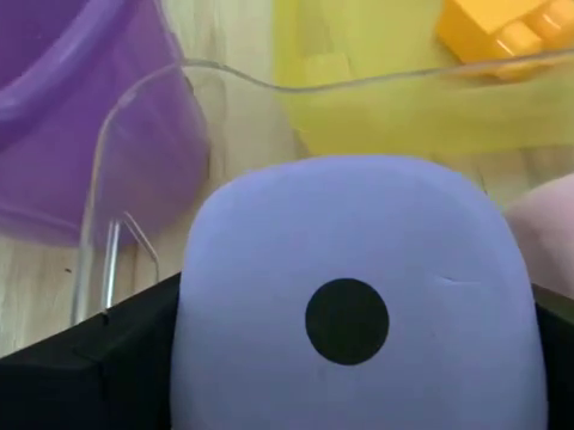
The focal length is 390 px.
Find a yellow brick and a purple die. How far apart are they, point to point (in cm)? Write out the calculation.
Yellow brick: at (513, 24), depth ≈ 20.9 cm
Purple die: at (353, 317), depth ≈ 7.5 cm
Gap across the image ≈ 16.0 cm
Depth gap = 20.9 - 7.5 = 13.4 cm
Distance = √(gap across the image² + depth gap²) = √(16.0² + 13.4²) = 20.9 cm
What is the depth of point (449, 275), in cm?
7.5
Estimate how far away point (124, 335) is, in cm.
6.7
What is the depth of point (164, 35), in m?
0.139
